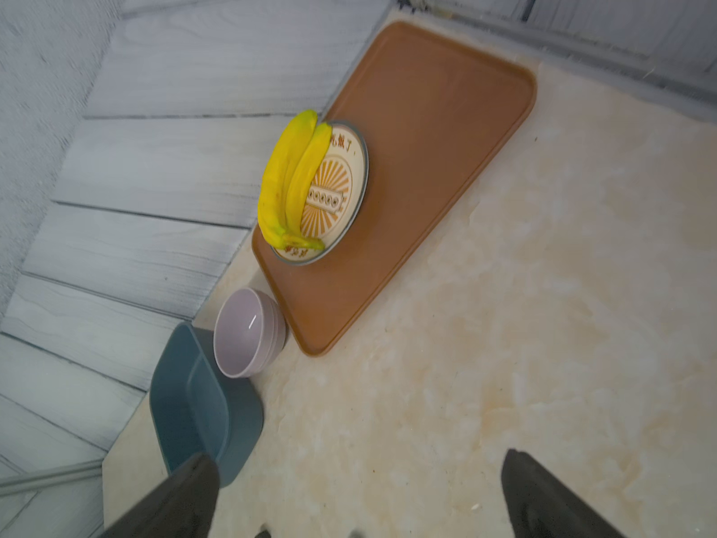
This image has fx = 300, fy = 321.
Input: Is the gap between the camera and point <636, 254> smaller than 10 centimetres? Return a boolean.
Output: false
Input: Point <81, 336>: less than 50 centimetres from camera? Return a boolean.
Output: false
Input: How far is point <712, 183> from where the picture was taken (cm)? Use a full sentence.
Output: The distance between the lens and point <712, 183> is 21.6 centimetres.
Input: What's the 3D distance point <134, 238> to point <352, 482> (cm)? Use a full sentence.
Output: Point <352, 482> lies at a distance from point <134, 238> of about 54.2 centimetres.
Input: Give me the depth of point <182, 435>. [cm] Use a full sentence.
Output: From the lens, point <182, 435> is about 49.0 centimetres away.
Input: Roughly how far is point <636, 254> from point <637, 504> in the actual scene (cm)? Use a full sentence.
Output: Point <637, 504> lies at a distance from point <636, 254> of about 16.4 centimetres.
